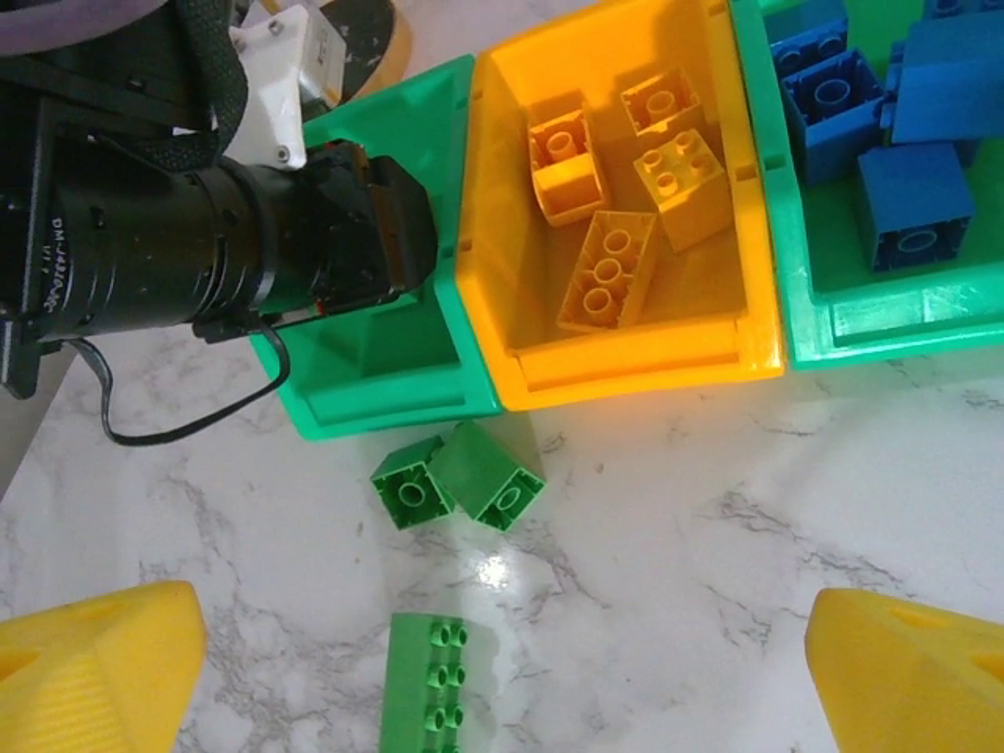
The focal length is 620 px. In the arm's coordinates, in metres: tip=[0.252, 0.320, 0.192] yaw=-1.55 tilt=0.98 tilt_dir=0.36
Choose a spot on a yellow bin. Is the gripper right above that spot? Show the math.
Yellow bin: at (628, 371)
Where the gripper would land: (714, 664)
Error right in the picture ≈ -0.012 m
Error up in the picture ≈ 0.110 m
Picture right, in the arm's axes = (cos(yaw), sin(yaw)) = (cos(-1.55), sin(-1.55)) = (0.021, -1.000)
Picture up, in the arm's axes = (-sin(yaw), cos(yaw)) = (1.000, 0.021)
Move = error right × picture right + error up × picture up = -0.012 × (0.021, -1.000) + 0.110 × (1.000, 0.021) = (0.110, 0.014) m
Goal = tip + move = (0.252, 0.320) + (0.110, 0.014) = (0.362, 0.334) m
Length of the move = √(0.110² + 0.014²) = 0.111 m
Lined up (within 0.02 m)? 0.111 ≥ 0.02, so no
